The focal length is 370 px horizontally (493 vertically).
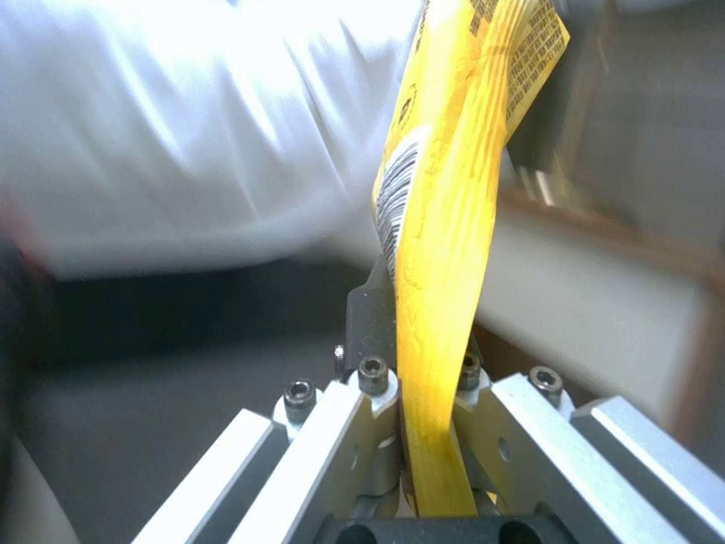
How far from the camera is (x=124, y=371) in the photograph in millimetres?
465

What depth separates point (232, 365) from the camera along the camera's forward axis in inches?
20.90

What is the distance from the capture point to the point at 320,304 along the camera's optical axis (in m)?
0.577

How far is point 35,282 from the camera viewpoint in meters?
0.377

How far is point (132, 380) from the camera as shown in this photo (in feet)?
1.546

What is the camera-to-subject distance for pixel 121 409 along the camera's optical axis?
0.465 metres

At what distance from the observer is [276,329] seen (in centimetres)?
55.4

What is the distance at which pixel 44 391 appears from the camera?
42.6cm

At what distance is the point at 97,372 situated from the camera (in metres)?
0.451

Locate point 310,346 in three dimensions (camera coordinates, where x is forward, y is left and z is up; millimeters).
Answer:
(588, 85, -89)

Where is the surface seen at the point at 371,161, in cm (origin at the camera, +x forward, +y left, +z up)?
(49.3, -1.0, 11.2)
